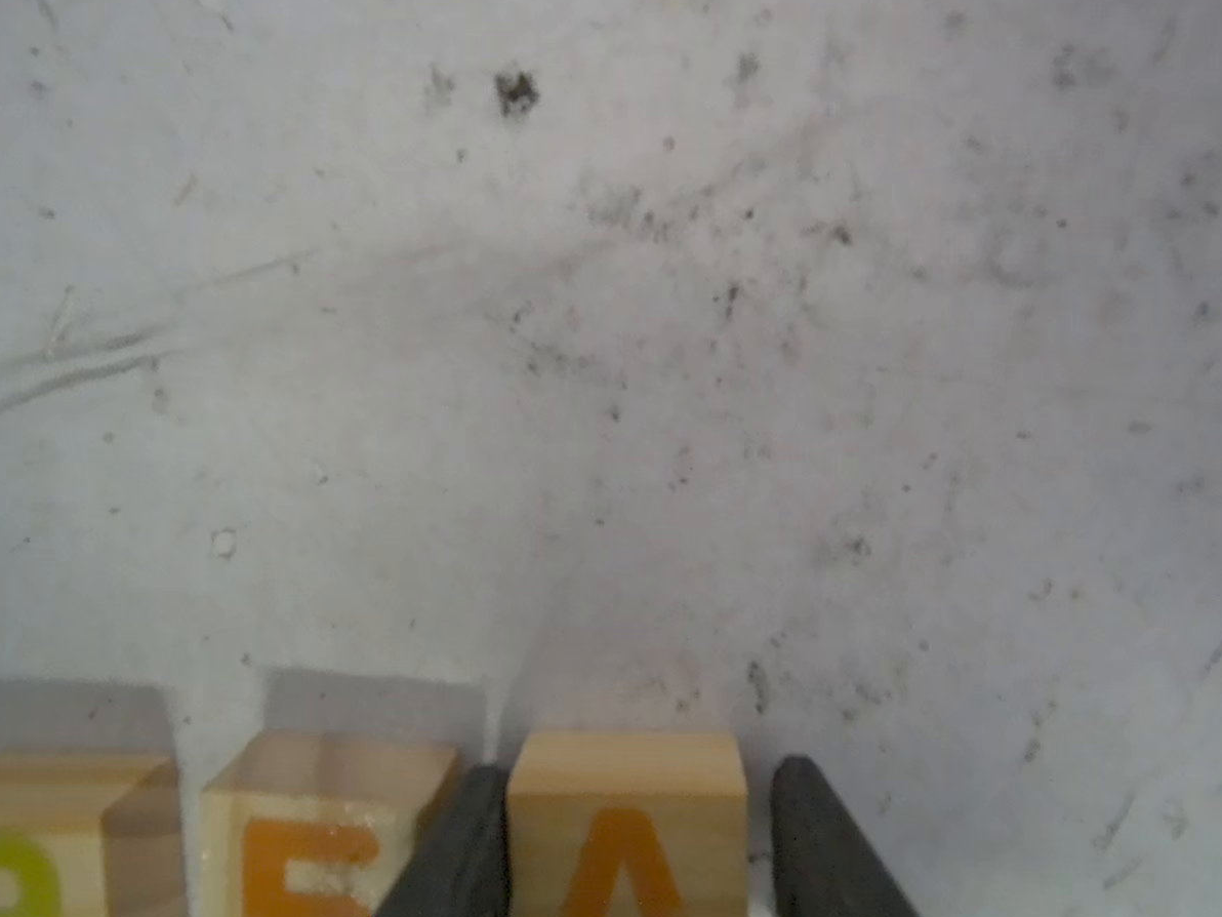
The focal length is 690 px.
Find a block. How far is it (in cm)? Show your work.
Position in the image: (628, 808)
Endpoints: (512, 876), (746, 876)
Size in the image = 746 - 512 = 234 px
Real size ~ 3.0 cm
Distance from the camera = focal length * real size / size in the image = 690 * 3.0 / 234 = 8.8 cm
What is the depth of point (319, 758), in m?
0.10
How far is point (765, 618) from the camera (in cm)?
9.8
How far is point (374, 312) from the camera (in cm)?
9.7
